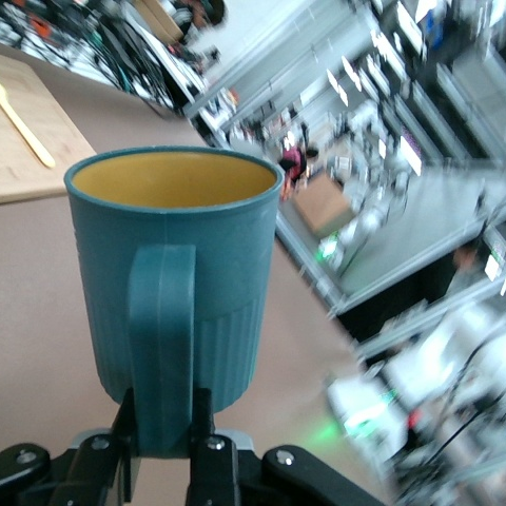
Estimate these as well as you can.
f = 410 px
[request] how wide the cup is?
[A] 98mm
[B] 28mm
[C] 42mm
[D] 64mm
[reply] D
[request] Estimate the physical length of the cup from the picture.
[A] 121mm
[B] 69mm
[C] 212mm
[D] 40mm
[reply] A
